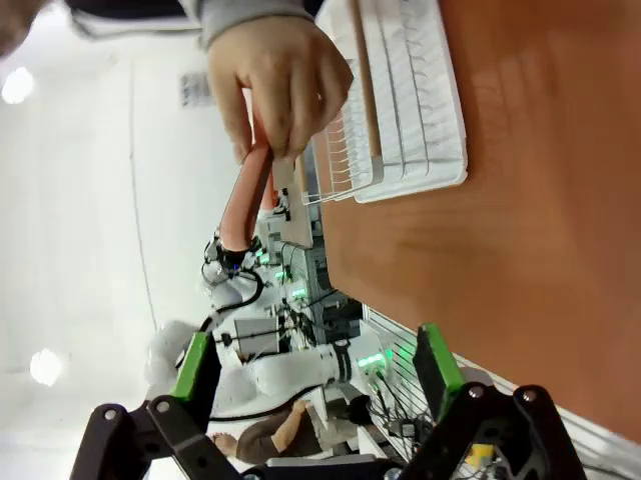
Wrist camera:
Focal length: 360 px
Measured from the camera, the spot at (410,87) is 0.48 m away.
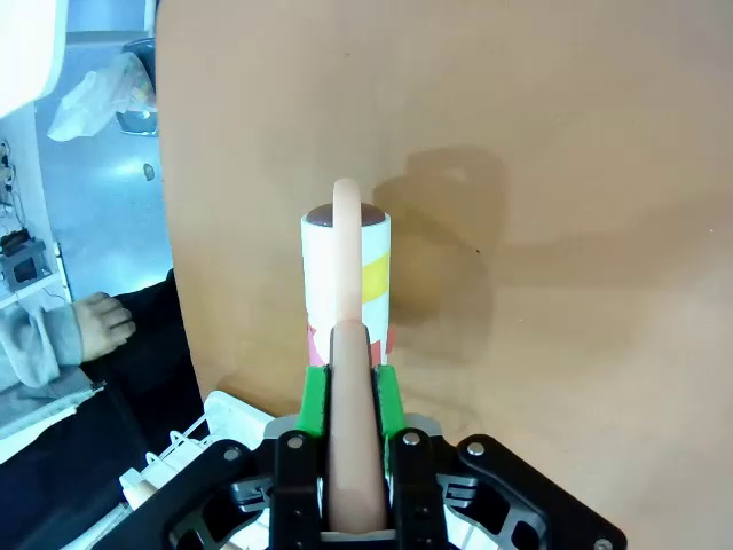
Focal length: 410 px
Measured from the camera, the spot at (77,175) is 1.79 m away.
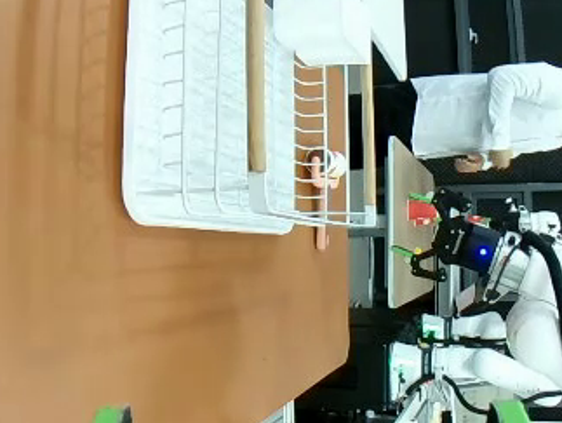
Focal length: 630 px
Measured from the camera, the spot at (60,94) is 0.46 m away.
